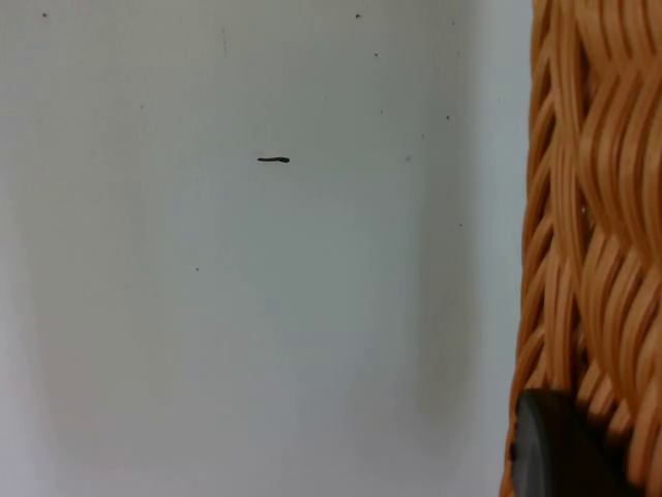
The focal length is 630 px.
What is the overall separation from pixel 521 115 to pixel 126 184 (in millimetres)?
199

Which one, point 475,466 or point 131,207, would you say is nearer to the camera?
point 131,207

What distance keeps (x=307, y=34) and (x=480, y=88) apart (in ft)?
0.31

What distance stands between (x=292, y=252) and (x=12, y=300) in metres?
0.11

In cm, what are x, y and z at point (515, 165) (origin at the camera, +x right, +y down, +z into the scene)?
(9.4, -5.0, 33.3)

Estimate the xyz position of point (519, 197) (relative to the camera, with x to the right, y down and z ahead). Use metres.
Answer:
(0.098, -0.033, 0.338)

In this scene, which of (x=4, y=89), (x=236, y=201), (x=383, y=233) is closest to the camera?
(x=4, y=89)

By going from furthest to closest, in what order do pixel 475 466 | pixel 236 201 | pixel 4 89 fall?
pixel 475 466
pixel 236 201
pixel 4 89

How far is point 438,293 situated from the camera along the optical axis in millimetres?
327

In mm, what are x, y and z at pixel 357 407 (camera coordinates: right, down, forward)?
(11, 74, 318)

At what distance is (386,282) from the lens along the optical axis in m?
0.31

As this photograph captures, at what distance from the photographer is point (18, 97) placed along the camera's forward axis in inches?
8.94

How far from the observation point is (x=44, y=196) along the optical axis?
0.777 ft

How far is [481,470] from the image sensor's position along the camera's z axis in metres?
0.36

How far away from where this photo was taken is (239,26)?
25.5 centimetres

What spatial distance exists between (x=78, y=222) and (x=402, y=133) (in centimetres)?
14.8

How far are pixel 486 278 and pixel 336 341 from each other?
9.2 centimetres

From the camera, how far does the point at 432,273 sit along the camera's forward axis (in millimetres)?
322

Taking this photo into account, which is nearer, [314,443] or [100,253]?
[100,253]

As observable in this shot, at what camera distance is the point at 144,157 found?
9.83 inches

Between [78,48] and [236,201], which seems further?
[236,201]

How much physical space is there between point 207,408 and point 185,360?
0.03 m

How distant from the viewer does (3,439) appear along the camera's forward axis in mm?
248
